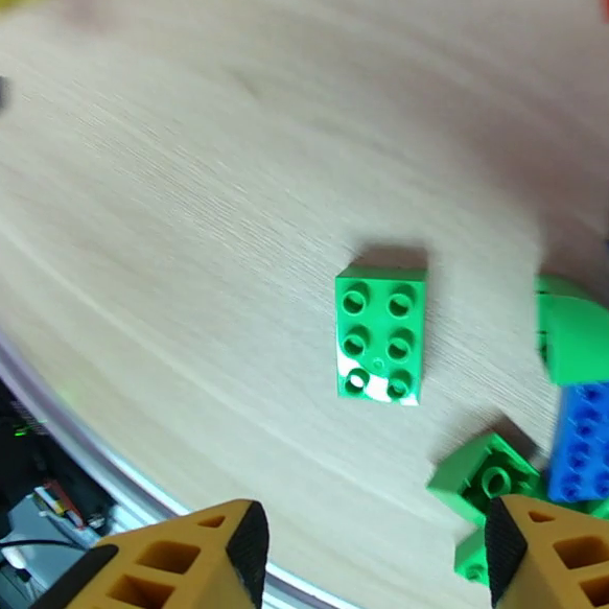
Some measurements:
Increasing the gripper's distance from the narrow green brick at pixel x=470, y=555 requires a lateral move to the left.
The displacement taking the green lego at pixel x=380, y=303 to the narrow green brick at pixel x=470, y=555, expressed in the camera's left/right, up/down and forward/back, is 5 cm right, 12 cm down and 3 cm forward.
